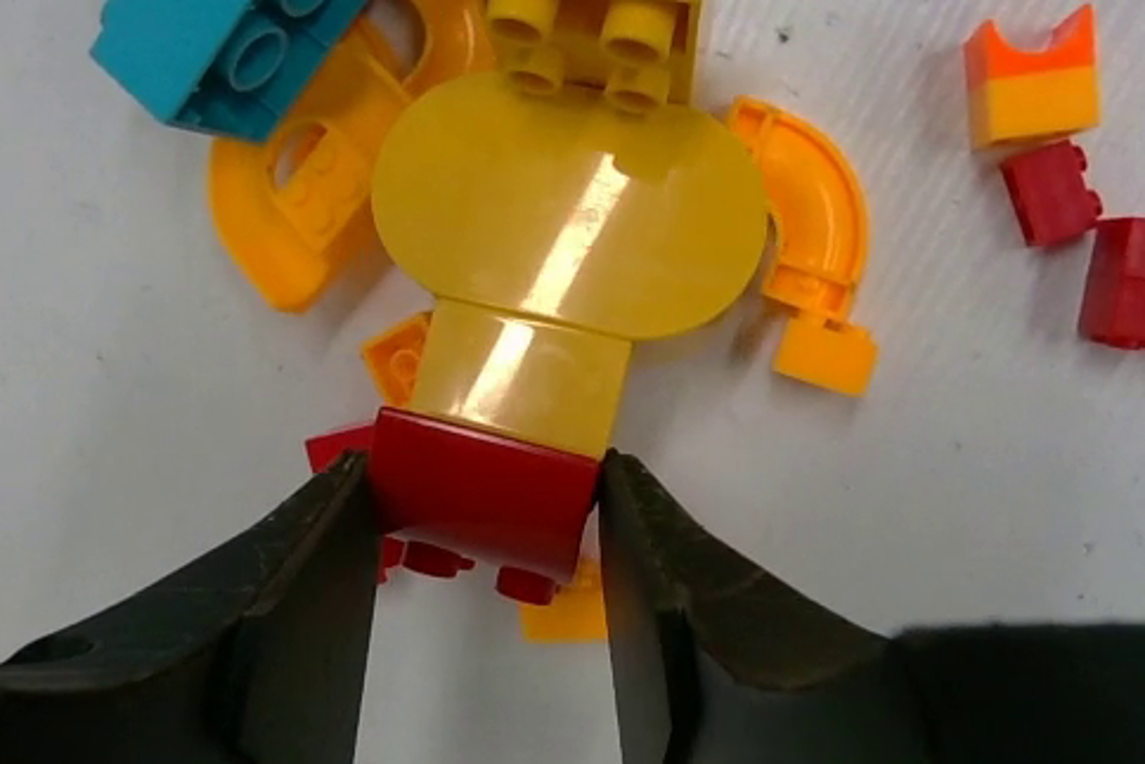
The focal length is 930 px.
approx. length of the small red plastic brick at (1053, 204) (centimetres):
1.6
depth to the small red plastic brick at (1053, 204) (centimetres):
15.4
